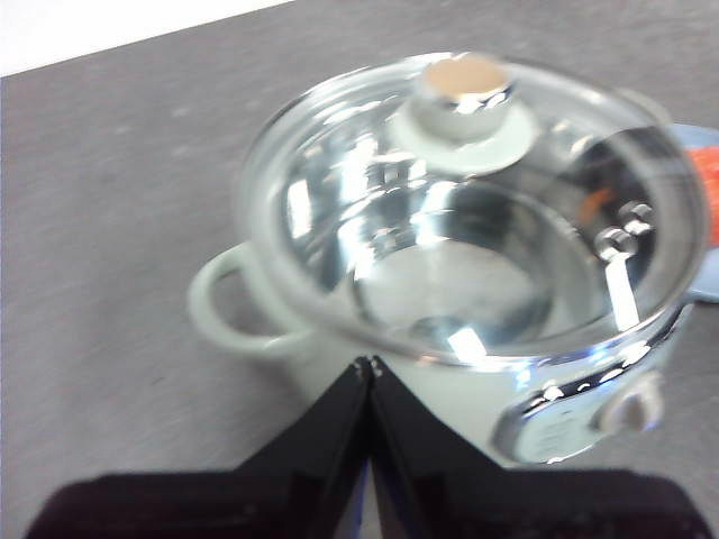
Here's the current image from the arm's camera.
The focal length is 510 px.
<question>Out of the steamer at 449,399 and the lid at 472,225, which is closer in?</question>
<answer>the steamer</answer>
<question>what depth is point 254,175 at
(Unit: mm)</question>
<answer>293 millimetres</answer>
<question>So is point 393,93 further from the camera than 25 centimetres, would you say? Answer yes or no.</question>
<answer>yes</answer>
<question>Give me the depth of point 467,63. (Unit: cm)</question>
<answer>24.2 centimetres</answer>
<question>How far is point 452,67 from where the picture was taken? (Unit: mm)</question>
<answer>241 millimetres</answer>
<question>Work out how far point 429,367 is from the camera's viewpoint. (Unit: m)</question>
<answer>0.206 metres</answer>
